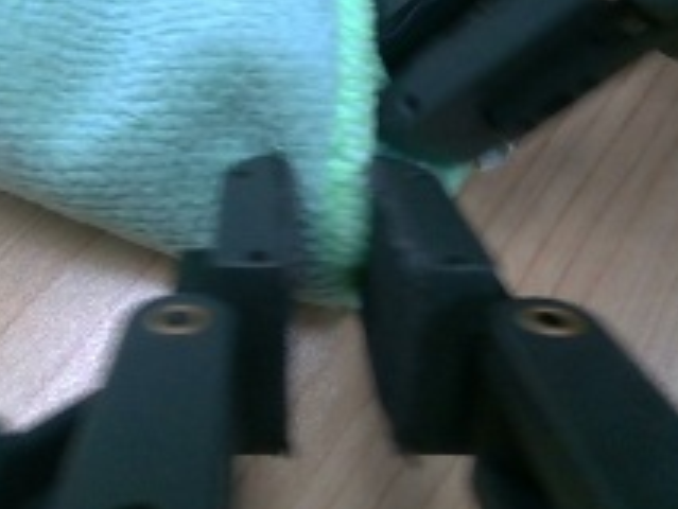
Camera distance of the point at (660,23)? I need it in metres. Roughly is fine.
That's 0.09 metres.
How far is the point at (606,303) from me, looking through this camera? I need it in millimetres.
Maybe 127 millimetres.
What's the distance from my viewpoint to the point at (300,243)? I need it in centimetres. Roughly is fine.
10 centimetres or so.
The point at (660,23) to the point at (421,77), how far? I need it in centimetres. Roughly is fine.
Close to 3 centimetres.
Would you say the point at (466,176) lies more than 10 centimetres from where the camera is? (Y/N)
Y.
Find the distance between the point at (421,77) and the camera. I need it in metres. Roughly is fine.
Approximately 0.11 metres.
